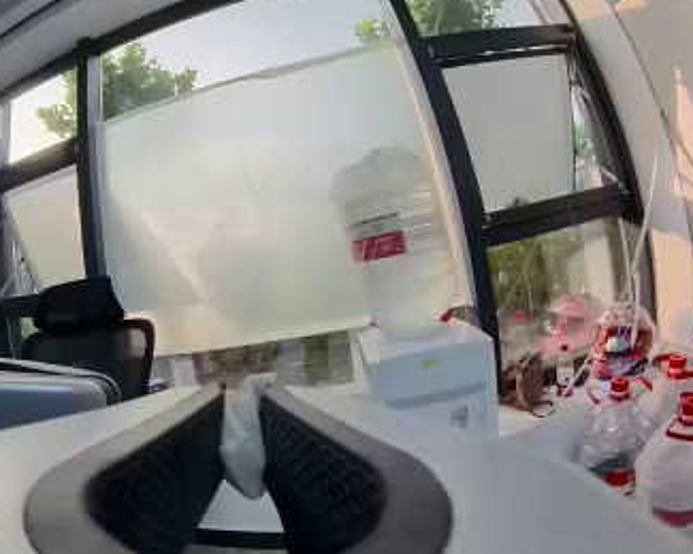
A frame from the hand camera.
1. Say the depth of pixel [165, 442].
6.5 cm
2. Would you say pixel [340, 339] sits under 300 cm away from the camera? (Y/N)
Y
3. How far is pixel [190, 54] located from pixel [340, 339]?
159.5 cm
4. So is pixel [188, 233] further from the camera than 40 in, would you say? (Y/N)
Y
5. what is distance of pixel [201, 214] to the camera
131.3 cm
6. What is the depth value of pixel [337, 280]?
136.9 cm
